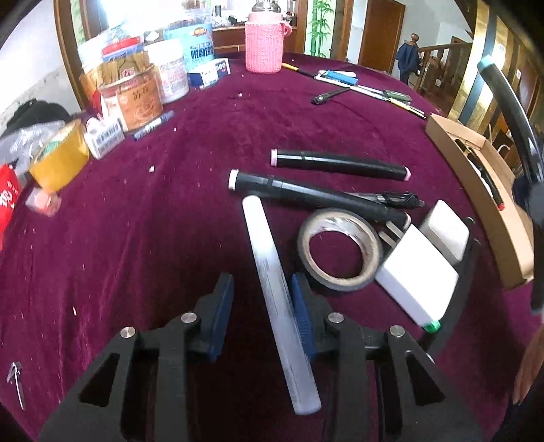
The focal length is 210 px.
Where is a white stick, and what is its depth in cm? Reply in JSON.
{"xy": [272, 281], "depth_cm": 11.3}
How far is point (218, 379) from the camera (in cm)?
9.3
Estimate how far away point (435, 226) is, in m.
0.12
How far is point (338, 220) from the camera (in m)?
0.14
